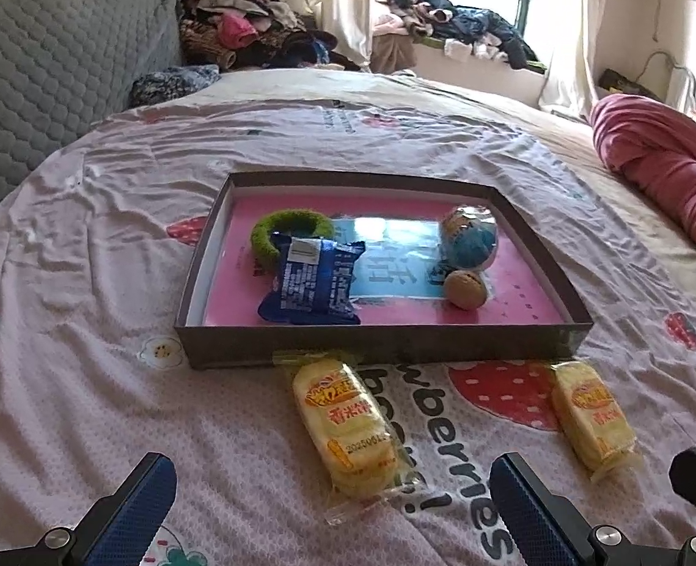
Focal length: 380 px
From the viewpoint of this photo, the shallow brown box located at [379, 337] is 9.1 in away.
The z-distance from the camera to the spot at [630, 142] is 26.2 in.
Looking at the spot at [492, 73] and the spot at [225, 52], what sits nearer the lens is the spot at [225, 52].
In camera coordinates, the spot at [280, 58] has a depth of 60.6 in.
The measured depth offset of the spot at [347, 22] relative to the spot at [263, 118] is 51.6 in.
